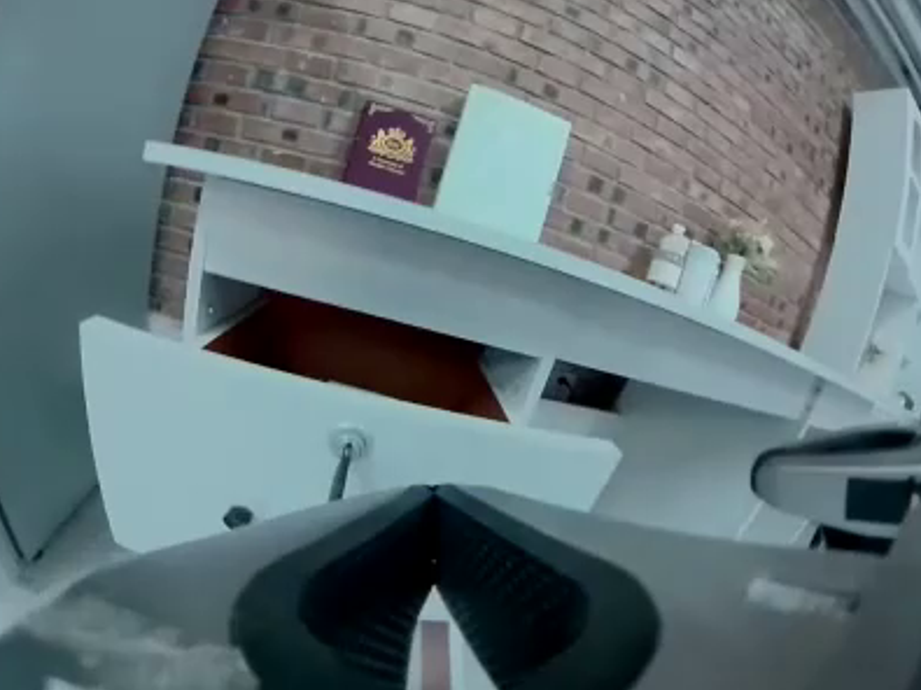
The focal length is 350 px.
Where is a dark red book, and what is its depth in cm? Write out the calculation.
Pixel: (390, 152)
Endpoints: (353, 140), (425, 161)
Apparent size = sqrt((425 - 353)^2 + (161 - 140)^2) = 75 px
Real size: about 15.5 cm
Depth = focal length * real size / apparent size = 350 * 15.5 / 75 = 72.3 cm
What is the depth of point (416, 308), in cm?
27.7
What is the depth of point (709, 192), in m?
0.819
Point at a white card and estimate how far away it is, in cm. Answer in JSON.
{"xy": [504, 166], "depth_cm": 69.9}
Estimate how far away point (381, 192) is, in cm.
70.7
